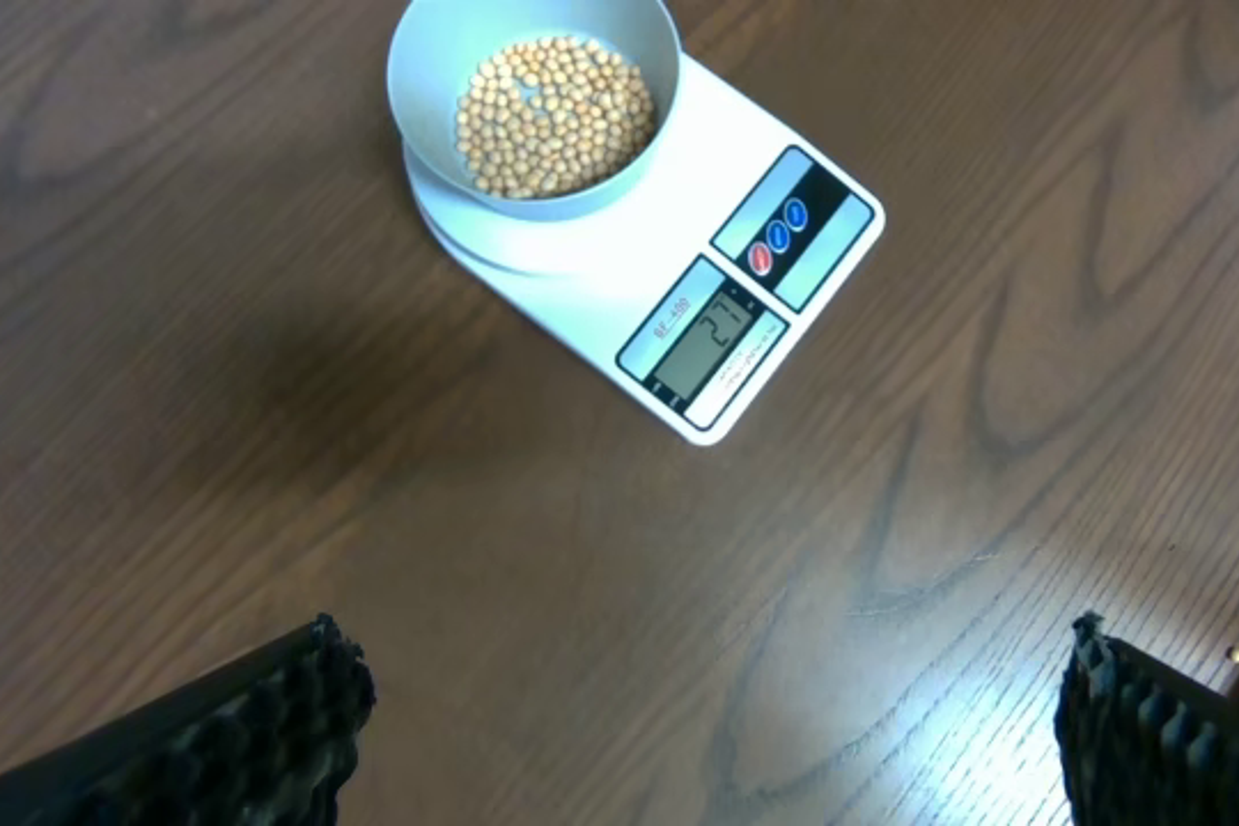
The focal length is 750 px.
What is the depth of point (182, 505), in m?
0.350
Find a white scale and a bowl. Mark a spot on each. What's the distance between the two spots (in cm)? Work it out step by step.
White scale: pixel (680, 283), depth ~ 35.5 cm
Bowl: pixel (434, 37), depth ~ 31.8 cm
Difference across the image ~ 14.4 cm
Depth difference = 35.5 - 31.8 = 3.7 cm
Distance = sqrt(difference across the image**2 + depth difference**2) = sqrt(14.4**2 + 3.7**2) = 14.9 cm
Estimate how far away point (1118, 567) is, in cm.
36.2
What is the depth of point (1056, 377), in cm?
37.7
